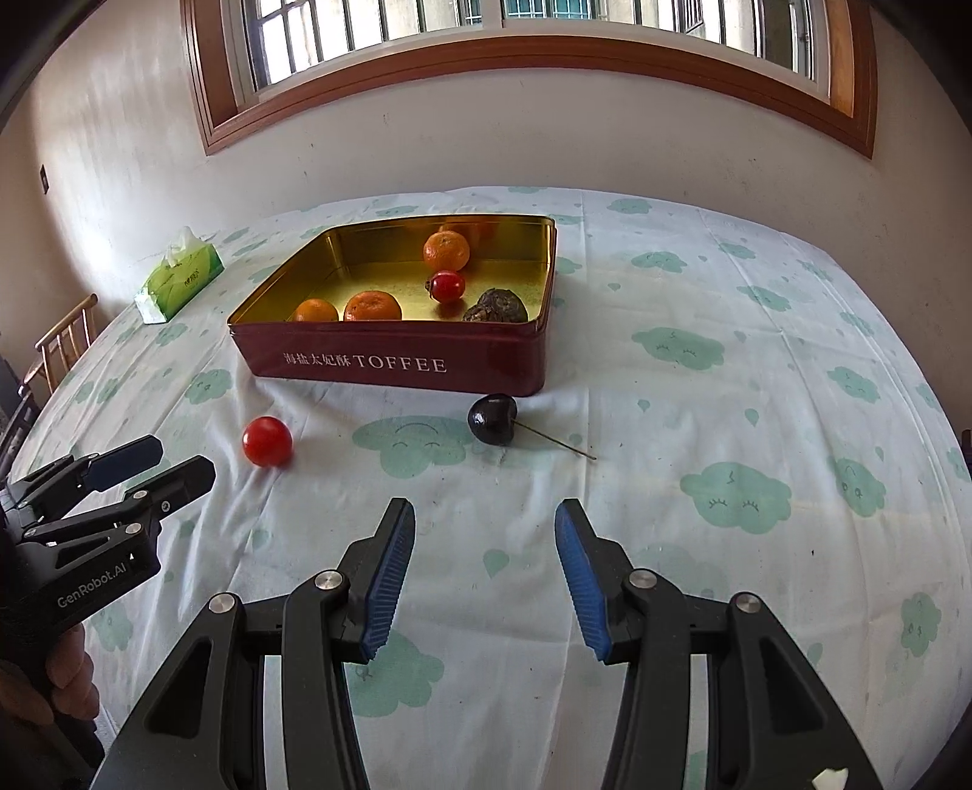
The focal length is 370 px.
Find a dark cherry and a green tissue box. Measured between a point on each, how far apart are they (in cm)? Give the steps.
Dark cherry: pixel (492, 419), depth: about 19.1 cm
Green tissue box: pixel (179, 282), depth: about 37.4 cm
Gap across the image: about 47.5 cm
Depth gap = 37.4 - 19.1 = 18.3 cm
Distance = sqrt(gap across the image^2 + depth gap^2) = sqrt(47.5^2 + 18.3^2) = 50.9 cm
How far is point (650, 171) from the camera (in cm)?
52.3
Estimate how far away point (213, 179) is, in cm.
68.5
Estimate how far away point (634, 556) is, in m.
0.152
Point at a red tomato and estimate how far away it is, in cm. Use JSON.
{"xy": [266, 440], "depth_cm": 18.8}
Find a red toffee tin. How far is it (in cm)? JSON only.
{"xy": [387, 366], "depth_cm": 22.6}
